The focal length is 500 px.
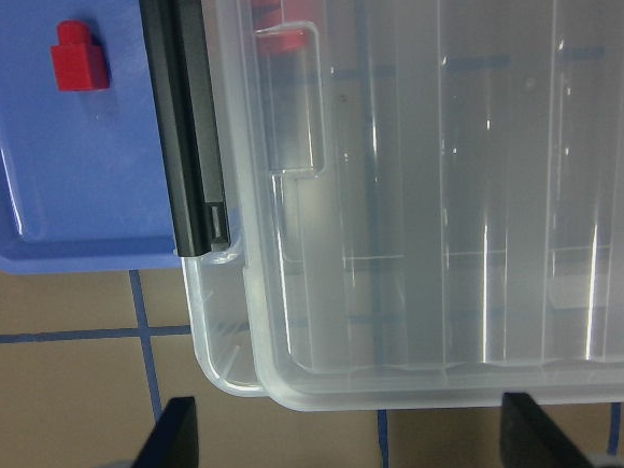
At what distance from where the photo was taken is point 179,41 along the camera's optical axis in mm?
274

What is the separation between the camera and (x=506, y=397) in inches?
5.62

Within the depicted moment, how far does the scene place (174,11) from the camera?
0.886 ft

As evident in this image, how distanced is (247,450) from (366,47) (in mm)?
432

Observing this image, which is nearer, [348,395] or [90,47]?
[348,395]

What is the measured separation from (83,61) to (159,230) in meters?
0.164

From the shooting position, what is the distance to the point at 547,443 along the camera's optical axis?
11.8 centimetres

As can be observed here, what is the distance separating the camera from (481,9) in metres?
0.420

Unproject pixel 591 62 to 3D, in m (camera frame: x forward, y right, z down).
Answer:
(0.427, 0.239, -0.147)

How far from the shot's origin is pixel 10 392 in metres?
0.543

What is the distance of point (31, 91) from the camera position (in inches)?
17.95

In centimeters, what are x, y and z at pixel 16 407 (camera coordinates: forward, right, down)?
(54.8, -32.6, 19.1)

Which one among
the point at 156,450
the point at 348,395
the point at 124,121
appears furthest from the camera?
the point at 124,121

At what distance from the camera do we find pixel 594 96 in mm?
434

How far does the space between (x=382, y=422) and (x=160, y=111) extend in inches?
15.82

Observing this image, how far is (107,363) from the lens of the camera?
52.8 centimetres

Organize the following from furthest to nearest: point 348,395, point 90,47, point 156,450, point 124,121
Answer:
point 124,121 → point 90,47 → point 348,395 → point 156,450

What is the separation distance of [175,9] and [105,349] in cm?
38.0

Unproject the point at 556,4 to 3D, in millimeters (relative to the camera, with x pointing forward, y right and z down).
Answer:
(417, 205, -192)

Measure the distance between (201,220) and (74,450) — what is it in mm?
412

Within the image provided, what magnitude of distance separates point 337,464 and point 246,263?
1.127 feet

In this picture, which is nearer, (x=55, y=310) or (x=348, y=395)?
(x=348, y=395)

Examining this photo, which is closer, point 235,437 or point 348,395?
point 348,395
